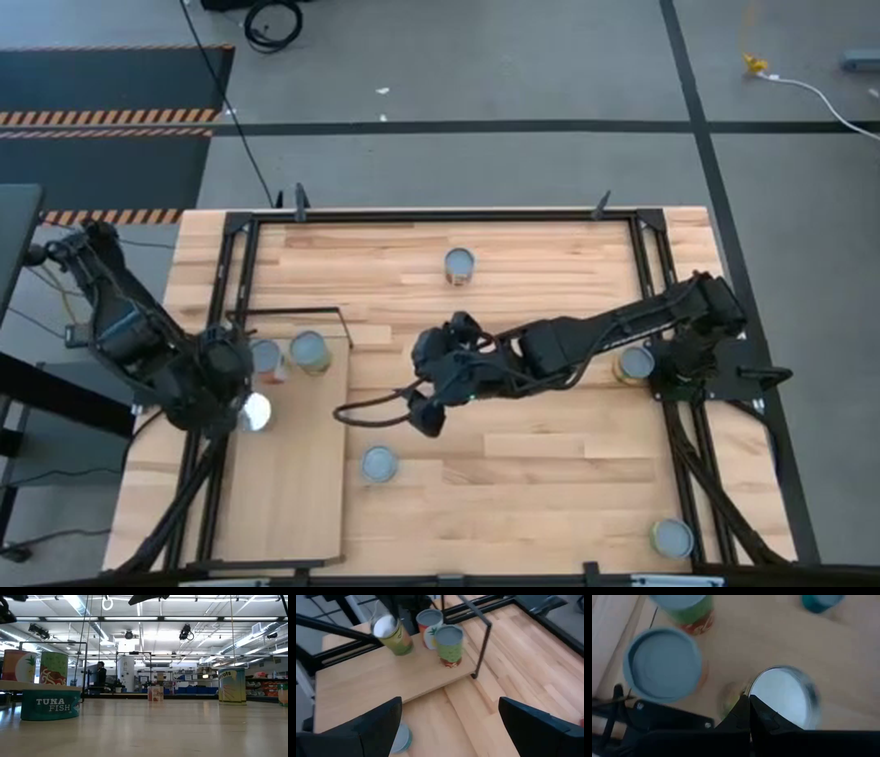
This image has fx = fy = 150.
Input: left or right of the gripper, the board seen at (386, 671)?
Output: left
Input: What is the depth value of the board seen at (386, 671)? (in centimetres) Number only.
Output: 38.4
